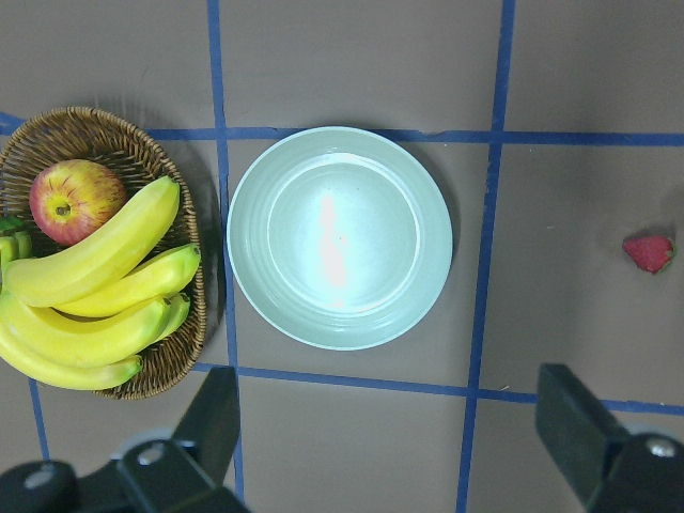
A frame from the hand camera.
(1) Compared with the strawberry @ (x=652, y=251), is the basket @ (x=67, y=133) on the right or the left in the picture?
Solution: left
(2) Would the fingertips overshoot the level of the plate @ (x=340, y=239) were the gripper moved 9 inches forward along its axis? Return a boolean.
Solution: False
(3) which way does the basket @ (x=67, y=133) move in the image to get to the plate @ (x=340, y=239), up or down?
Solution: down
(4) Down or up in the picture: which way must the strawberry @ (x=652, y=251) go to end up at the basket @ (x=67, y=133)?
Solution: up
(5) Would the plate @ (x=340, y=239) need to be moved right to sit directly in line with the unmoving gripper? Return a boolean.
Solution: True
